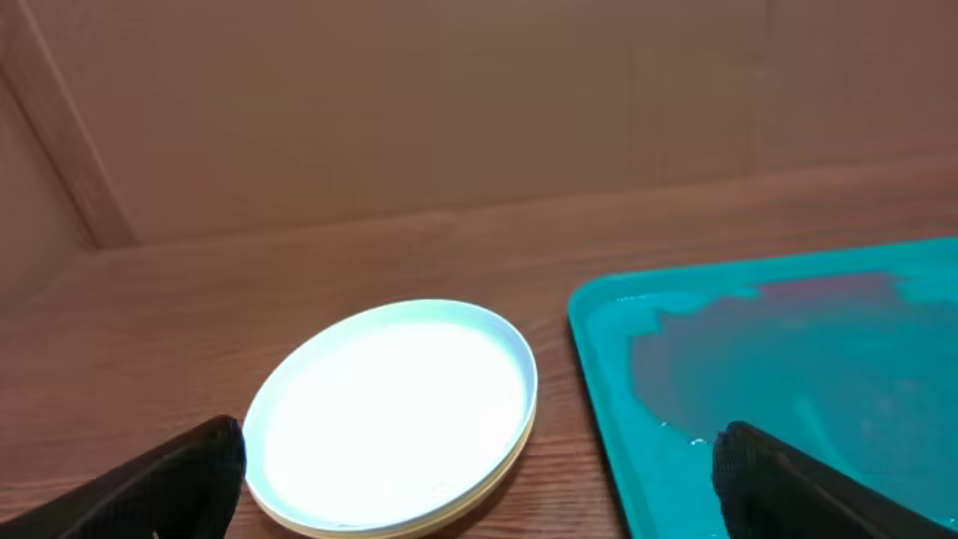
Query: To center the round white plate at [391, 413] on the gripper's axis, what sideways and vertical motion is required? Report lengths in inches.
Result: left by 2.3 inches; down by 5.9 inches
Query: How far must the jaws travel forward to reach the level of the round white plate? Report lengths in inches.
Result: 6.7 inches
